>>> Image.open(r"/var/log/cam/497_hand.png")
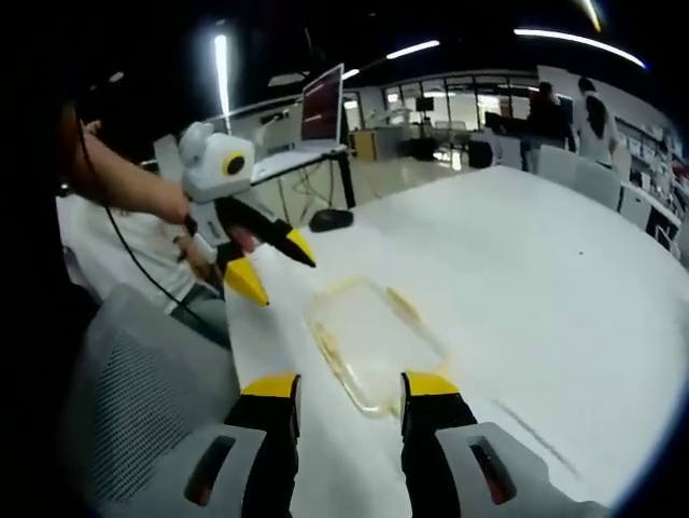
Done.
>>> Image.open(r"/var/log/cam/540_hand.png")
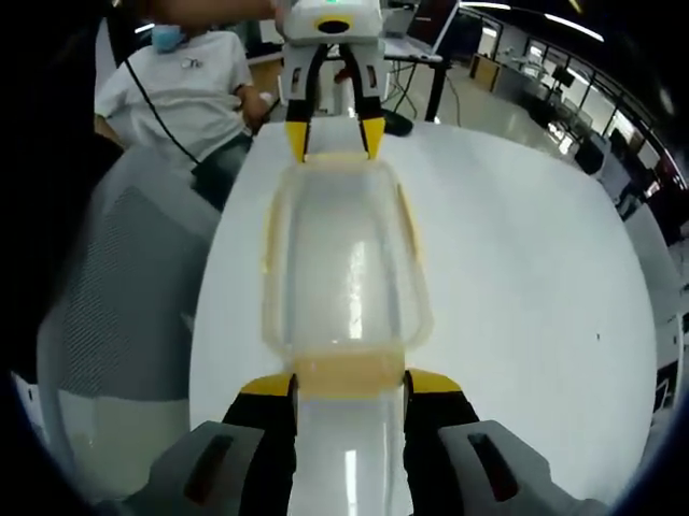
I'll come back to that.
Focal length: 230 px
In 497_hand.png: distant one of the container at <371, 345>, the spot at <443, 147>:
spot at <443, 147>
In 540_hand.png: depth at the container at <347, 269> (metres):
0.20
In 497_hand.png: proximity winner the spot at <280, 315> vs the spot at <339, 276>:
spot at <280, 315>
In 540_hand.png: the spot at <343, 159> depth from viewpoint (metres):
0.22
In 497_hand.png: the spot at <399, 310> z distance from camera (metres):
0.27
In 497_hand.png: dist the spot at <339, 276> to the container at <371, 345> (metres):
0.14
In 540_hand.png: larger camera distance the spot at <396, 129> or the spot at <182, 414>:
spot at <396, 129>
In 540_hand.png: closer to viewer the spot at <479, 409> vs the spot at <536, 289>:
spot at <479, 409>
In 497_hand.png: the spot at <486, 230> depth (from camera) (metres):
0.39
